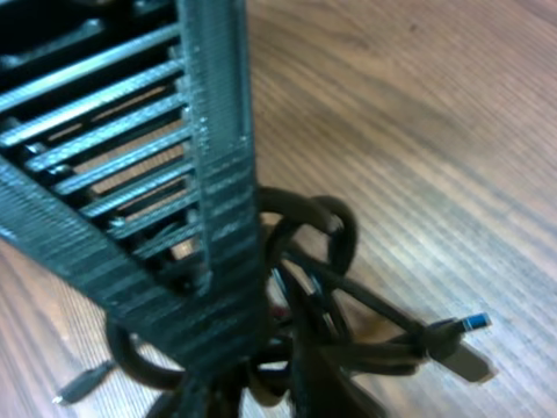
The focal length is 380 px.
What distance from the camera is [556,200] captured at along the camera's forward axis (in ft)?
0.66

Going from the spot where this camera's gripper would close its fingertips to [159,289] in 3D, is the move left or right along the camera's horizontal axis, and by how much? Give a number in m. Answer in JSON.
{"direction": "left", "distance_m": 0.017}

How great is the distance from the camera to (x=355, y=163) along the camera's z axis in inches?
9.29

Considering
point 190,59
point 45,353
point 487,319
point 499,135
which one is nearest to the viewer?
point 190,59

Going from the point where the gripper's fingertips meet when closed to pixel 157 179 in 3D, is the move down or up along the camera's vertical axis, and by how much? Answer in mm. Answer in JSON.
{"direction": "up", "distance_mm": 39}

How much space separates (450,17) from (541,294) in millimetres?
180

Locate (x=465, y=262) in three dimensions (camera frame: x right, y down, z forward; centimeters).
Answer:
(10.0, 2.9, 20.3)

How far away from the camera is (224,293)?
0.207 feet

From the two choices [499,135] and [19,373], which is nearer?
[499,135]

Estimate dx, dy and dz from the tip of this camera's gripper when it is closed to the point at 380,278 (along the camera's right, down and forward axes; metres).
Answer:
(0.059, 0.004, 0.117)

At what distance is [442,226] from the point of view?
0.21 metres

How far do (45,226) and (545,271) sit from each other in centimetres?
22.1

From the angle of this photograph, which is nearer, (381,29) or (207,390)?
(207,390)

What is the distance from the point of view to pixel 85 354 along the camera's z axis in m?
0.24

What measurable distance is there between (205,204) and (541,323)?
0.20m

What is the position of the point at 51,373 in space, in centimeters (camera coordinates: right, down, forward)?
(-15.2, 11.0, 24.7)

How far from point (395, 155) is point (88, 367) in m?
0.24

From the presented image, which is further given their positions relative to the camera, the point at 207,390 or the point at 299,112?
the point at 299,112

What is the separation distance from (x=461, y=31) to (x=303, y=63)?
4.10 inches

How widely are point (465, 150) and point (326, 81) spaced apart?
0.10 m

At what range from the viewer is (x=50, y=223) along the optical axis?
5.4 cm

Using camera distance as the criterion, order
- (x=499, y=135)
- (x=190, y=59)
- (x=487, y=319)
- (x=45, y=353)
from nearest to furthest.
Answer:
(x=190, y=59) → (x=487, y=319) → (x=499, y=135) → (x=45, y=353)

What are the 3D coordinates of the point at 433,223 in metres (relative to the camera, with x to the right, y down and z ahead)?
(0.087, 0.008, 0.213)

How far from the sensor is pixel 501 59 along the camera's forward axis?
0.760 ft

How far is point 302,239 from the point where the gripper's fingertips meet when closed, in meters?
0.14

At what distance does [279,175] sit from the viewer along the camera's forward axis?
0.809 ft

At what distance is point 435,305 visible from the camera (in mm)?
201
